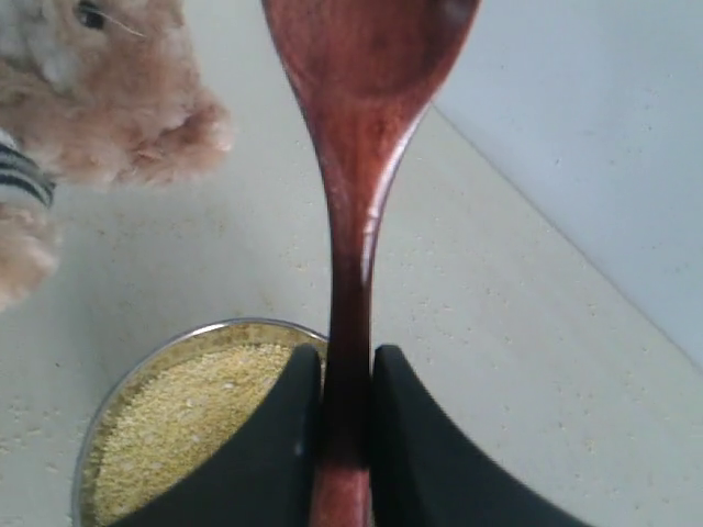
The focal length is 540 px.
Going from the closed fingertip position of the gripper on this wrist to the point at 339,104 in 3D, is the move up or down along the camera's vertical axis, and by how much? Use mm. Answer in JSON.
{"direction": "up", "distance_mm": 57}

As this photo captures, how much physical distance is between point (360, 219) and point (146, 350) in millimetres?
270

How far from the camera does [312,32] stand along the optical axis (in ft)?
0.322

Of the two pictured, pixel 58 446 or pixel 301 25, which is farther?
pixel 58 446

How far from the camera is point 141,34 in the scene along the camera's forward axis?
0.229 m

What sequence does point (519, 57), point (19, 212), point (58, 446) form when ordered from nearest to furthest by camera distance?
point (19, 212)
point (58, 446)
point (519, 57)

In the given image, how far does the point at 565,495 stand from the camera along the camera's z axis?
0.298 metres

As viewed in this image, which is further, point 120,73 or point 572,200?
point 572,200

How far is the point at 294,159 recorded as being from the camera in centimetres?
45.4

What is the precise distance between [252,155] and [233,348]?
0.704 feet

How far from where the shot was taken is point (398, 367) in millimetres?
104

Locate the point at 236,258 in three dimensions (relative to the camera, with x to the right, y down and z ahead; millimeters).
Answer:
(-80, 13, 381)

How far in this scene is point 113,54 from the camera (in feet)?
0.736

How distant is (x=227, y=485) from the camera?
0.221 feet

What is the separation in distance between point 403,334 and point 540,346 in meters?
0.091

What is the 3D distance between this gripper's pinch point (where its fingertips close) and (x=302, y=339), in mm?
159

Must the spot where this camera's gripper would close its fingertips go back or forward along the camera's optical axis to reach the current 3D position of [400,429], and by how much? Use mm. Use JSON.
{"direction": "back", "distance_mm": 37}

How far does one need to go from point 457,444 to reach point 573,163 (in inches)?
14.12

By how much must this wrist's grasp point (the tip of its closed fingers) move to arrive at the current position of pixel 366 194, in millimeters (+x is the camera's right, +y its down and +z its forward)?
(4, -40, -20)

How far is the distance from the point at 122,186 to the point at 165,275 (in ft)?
0.401

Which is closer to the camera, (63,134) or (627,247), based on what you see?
(63,134)

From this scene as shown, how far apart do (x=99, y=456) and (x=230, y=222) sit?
0.199 m

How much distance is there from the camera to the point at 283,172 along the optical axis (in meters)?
0.442

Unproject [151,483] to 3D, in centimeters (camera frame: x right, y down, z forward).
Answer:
(-8.7, 10.6, 23.9)

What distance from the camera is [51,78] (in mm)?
223

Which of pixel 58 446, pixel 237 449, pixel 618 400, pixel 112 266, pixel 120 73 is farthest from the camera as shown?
pixel 112 266

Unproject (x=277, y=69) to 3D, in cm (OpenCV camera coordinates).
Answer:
(-7.2, -16.9, 53.6)
